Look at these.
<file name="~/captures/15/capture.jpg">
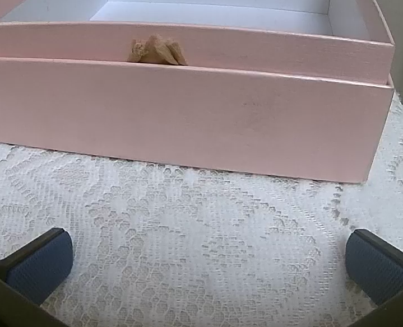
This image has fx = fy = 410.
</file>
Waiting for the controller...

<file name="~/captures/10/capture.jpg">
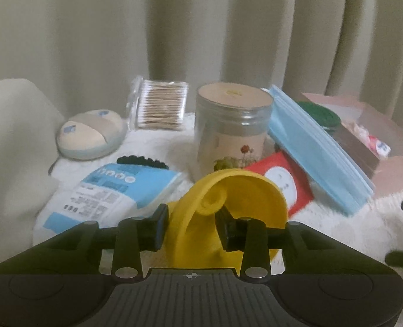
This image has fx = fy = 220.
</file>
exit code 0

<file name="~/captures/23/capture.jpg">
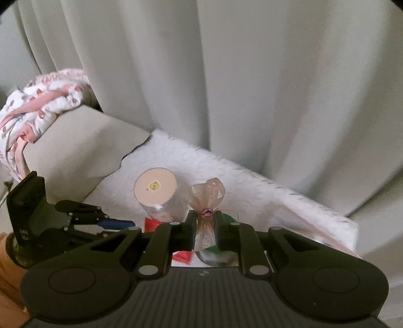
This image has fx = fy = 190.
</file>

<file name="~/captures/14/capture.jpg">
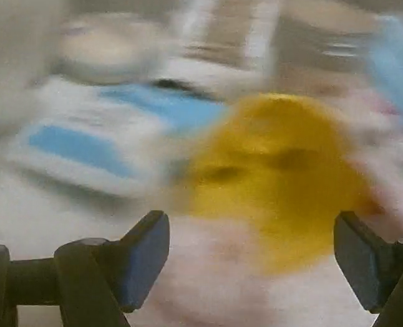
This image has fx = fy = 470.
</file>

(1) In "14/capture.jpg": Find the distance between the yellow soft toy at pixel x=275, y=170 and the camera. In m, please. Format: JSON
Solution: {"answer_m": 0.236}
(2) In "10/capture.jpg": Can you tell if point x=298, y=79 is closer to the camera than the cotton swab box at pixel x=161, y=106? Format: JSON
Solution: {"answer": false}
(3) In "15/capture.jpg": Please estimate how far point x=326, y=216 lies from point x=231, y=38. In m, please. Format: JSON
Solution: {"answer_m": 0.086}
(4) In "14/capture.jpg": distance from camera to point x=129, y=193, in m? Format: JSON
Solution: {"answer_m": 0.260}
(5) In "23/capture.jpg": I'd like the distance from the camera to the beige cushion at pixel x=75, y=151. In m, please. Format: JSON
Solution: {"answer_m": 0.379}
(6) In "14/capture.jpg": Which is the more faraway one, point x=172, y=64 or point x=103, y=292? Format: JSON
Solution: {"answer": "point x=172, y=64"}
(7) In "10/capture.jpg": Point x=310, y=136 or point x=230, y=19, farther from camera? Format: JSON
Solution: {"answer": "point x=230, y=19"}
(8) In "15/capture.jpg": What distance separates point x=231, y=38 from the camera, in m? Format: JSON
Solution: {"answer_m": 0.160}
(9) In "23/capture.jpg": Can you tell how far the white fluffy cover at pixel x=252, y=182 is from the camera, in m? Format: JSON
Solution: {"answer_m": 0.426}
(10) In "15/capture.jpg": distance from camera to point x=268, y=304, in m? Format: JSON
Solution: {"answer_m": 0.146}
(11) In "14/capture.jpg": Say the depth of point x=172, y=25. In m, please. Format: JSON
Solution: {"answer_m": 0.471}
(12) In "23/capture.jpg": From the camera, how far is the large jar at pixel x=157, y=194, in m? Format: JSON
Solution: {"answer_m": 0.301}
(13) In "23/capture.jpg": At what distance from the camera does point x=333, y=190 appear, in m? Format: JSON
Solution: {"answer_m": 0.323}
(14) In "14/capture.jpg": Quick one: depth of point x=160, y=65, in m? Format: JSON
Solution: {"answer_m": 0.411}
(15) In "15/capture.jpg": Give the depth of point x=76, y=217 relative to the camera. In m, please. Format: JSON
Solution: {"answer_m": 0.171}
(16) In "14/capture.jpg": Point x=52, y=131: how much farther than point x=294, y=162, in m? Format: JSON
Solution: {"answer_m": 0.045}
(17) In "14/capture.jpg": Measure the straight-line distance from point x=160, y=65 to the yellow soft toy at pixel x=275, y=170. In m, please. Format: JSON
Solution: {"answer_m": 0.211}
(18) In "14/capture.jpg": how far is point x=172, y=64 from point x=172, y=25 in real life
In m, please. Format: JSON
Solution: {"answer_m": 0.076}
